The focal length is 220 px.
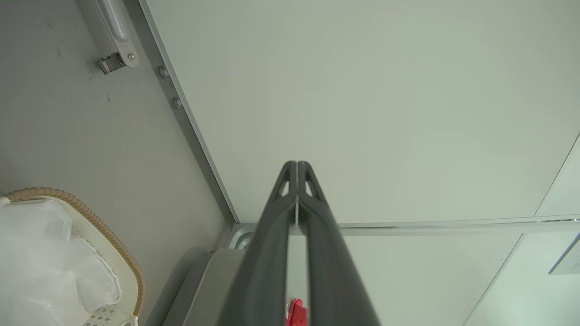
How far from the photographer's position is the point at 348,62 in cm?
55.1

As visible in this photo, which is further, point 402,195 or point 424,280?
point 424,280

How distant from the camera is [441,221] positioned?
809mm

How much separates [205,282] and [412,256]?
83.8 cm

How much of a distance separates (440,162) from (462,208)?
0.793ft

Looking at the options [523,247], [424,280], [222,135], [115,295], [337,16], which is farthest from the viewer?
[424,280]

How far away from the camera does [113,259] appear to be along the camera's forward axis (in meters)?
0.368

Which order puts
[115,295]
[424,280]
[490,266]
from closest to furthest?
[115,295], [490,266], [424,280]

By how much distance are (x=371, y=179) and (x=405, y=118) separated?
0.776 ft

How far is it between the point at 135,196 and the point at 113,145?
0.141 metres

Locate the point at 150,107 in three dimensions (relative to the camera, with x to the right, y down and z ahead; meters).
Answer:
(-0.405, -0.134, 0.626)

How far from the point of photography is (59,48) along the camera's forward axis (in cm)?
40.4

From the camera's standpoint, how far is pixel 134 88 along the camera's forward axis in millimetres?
577

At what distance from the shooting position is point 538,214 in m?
0.706

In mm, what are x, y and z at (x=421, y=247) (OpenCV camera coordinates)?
(538, 387, 901)

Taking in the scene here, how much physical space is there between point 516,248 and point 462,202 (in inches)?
13.60

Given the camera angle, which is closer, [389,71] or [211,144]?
[389,71]

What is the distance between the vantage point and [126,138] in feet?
1.793

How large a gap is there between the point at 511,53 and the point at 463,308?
130.4cm

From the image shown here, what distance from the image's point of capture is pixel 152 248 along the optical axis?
1.954 feet

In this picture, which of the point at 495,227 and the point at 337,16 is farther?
the point at 495,227

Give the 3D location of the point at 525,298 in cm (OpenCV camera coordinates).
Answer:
(108.9, 67.6, 94.9)

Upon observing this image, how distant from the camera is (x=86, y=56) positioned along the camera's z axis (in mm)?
458
